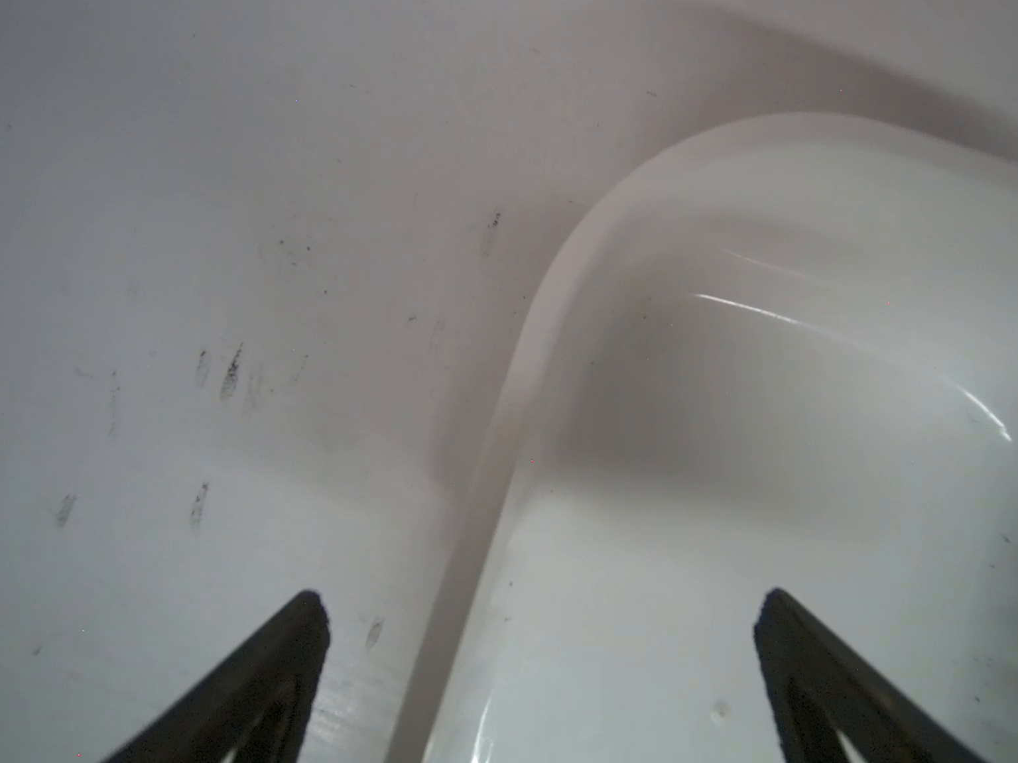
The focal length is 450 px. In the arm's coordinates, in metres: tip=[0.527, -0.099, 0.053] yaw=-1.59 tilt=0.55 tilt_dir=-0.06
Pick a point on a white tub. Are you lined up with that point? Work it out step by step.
White tub: at (799, 380)
Spot straight below the gripper: (529, 552)
Offset right in the image ≈ 0.079 m
Offset up in the image ≈ 0.048 m
Image right, in the arm's axes = (cos(yaw), sin(yaw)) = (cos(-1.59), sin(-1.59)) = (-0.019, -1.000)
Image up, in the arm's axes = (-sin(yaw), cos(yaw)) = (1.000, -0.019)
Move = offset right × image right + offset up × image up = 0.079 × (-0.019, -1.000) + 0.048 × (1.000, -0.019) = (0.046, -0.080) m
Goal = tip + move = (0.527, -0.099) + (0.046, -0.080) = (0.573, -0.179) m
Distance to move = √(0.046² + (-0.080)²) = 0.092 m
Lined up (within 0.02 m)? 0.092 ≥ 0.02, so no
